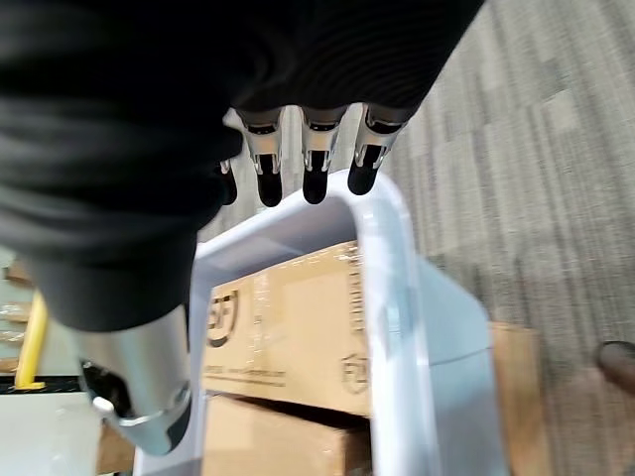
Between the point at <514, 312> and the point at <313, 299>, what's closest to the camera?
The point at <313, 299>.
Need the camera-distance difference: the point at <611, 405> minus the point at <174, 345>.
Approx. 13.5 inches.
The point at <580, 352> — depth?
Approx. 17.7 inches.
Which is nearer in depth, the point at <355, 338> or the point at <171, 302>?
The point at <171, 302>.
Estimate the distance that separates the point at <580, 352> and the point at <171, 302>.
Approx. 23.3 inches.
